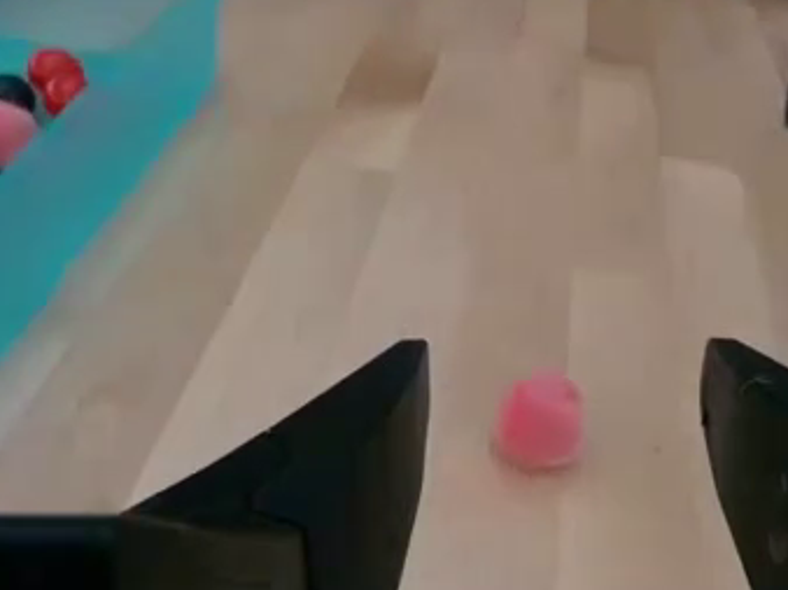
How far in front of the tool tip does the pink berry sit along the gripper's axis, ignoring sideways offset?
12.8cm

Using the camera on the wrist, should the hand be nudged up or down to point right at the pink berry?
down

